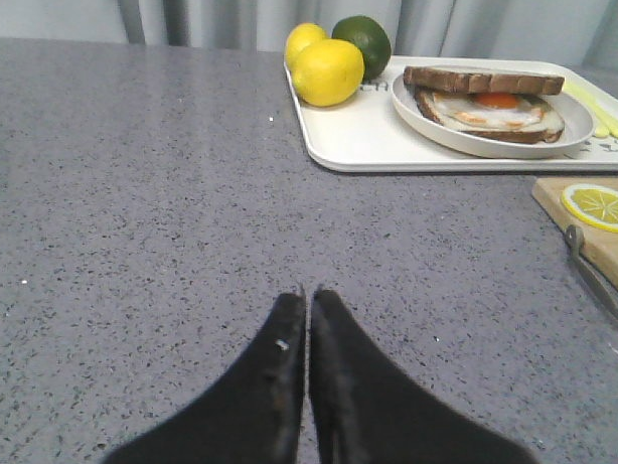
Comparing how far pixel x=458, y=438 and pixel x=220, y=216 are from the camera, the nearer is pixel x=458, y=438.
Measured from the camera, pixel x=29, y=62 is 544 mm away.
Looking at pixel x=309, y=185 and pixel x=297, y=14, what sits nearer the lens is pixel x=309, y=185.
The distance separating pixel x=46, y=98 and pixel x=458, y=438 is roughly 525 mm.
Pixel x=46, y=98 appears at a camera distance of 483 mm.
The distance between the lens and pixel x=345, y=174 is 415 mm.
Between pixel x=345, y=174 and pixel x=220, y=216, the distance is 118 mm.
